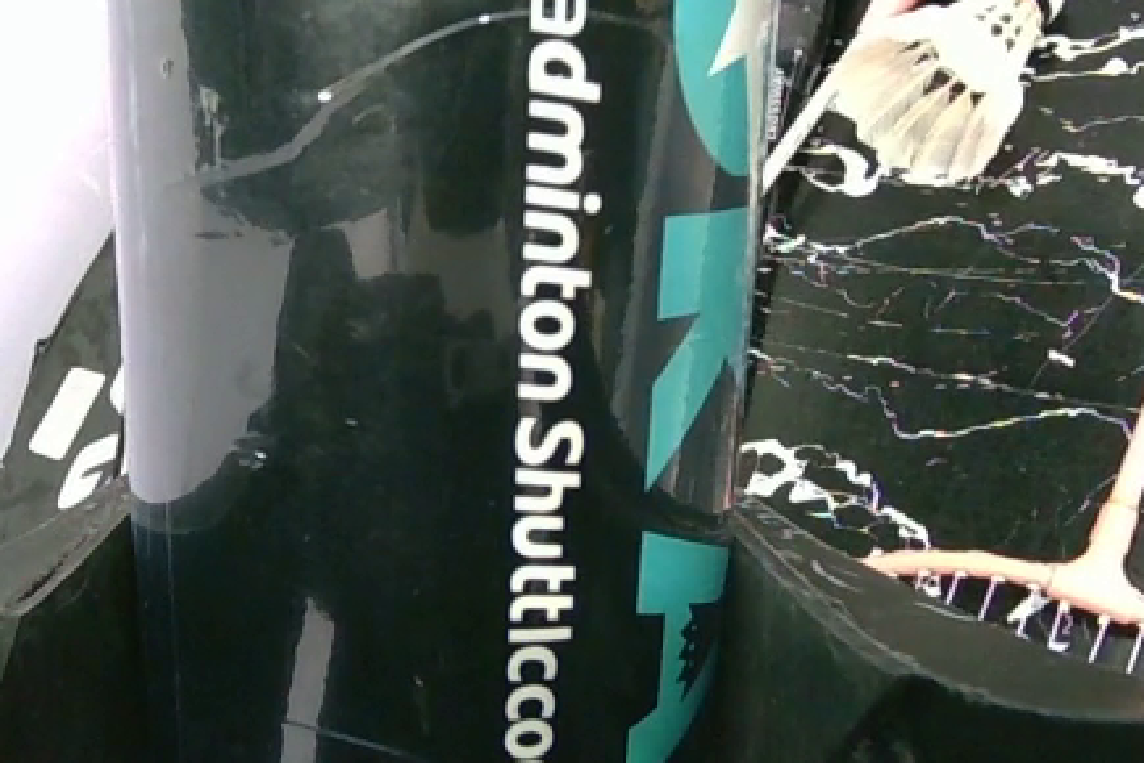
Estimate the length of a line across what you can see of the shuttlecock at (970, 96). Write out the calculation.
True size: about 5.6 cm
Edge pixels: (931, 7), (995, 151)
Size in the image = sqrt((995 - 931)^2 + (151 - 7)^2) = 158 px
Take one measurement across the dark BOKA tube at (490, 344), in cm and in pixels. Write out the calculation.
True size: about 6.0 cm
Edge pixels: (124, 344), (745, 344)
Size in the image = 745 - 124 = 621 px
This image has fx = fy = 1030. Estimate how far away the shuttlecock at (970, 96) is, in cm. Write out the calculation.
Depth = focal length * true size / size in the image = 1030 * 5.6 / 158 = 36.5 cm
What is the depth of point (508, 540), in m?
0.090
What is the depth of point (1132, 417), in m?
0.314
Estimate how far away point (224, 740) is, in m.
0.099
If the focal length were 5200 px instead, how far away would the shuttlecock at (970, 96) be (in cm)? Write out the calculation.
Depth = focal length * true size / size in the image = 5200 * 5.6 / 158 = 184.3 cm
